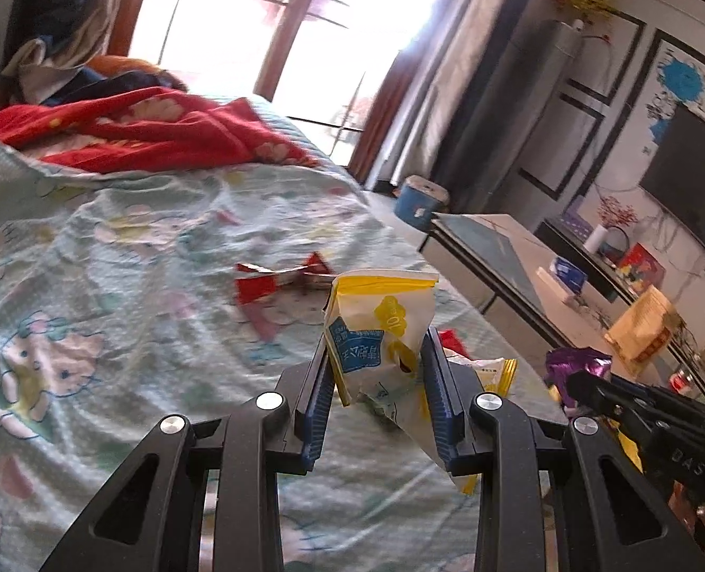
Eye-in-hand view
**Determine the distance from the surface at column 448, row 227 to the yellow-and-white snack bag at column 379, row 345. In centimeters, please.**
97.2 centimeters

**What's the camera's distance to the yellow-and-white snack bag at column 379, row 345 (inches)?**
4.1 inches

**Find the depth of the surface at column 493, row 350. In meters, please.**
0.355 meters

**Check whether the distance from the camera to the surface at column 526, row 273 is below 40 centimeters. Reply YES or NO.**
NO

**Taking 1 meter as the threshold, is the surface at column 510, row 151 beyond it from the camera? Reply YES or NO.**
YES

